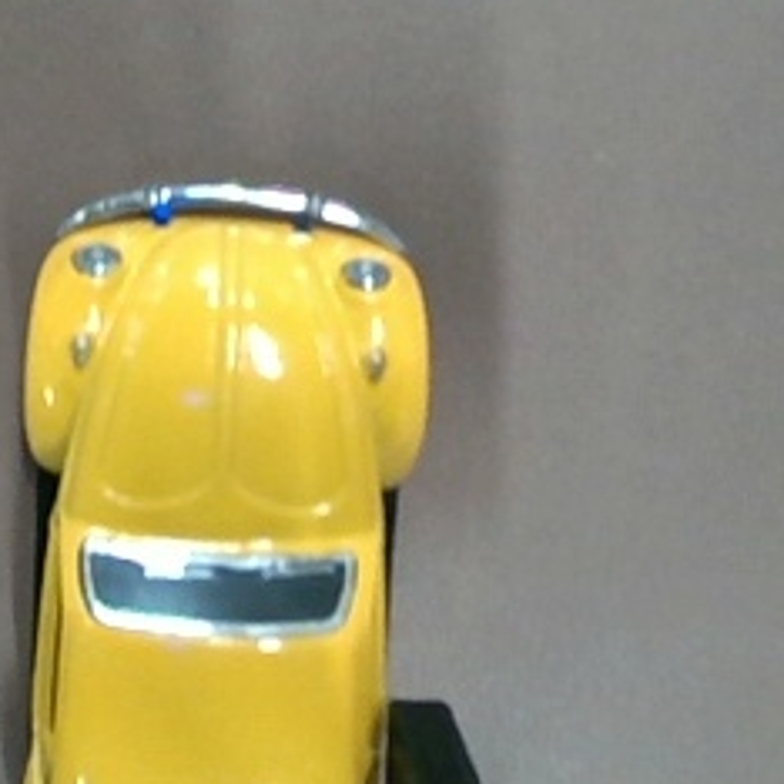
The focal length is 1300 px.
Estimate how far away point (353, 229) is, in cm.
15.9
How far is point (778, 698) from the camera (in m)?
0.17
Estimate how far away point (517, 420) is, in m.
0.17
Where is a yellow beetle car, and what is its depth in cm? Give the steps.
Location: (222, 330)
Opposite edges: (38, 619), (386, 624)
Apparent size = sqrt((386 - 38)**2 + (624 - 619)**2) = 348 px
Actual size ~ 3.8 cm
Depth = focal length * actual size / apparent size = 1300 * 3.8 / 348 = 14.2 cm
